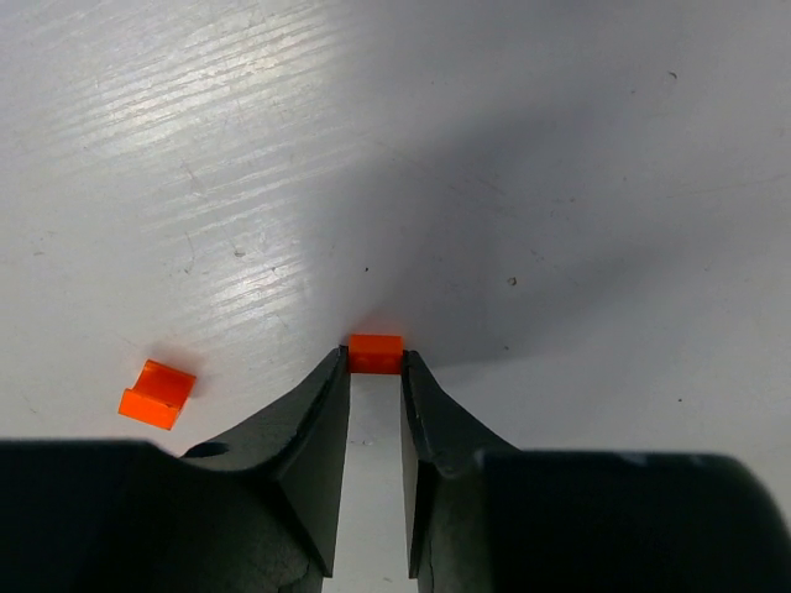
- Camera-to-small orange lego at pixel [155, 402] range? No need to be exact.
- 6 in
